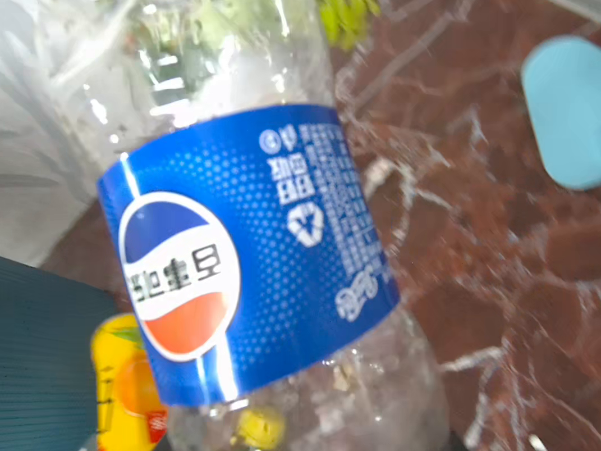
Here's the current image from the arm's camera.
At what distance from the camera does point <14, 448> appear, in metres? 0.355 metres
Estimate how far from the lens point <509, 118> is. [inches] 10.5 inches
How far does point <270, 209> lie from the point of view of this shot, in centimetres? 6.4 centimetres
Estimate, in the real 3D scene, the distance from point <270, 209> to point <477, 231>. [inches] 9.0 inches
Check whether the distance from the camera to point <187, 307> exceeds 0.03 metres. Yes
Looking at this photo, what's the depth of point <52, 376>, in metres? 0.370 metres
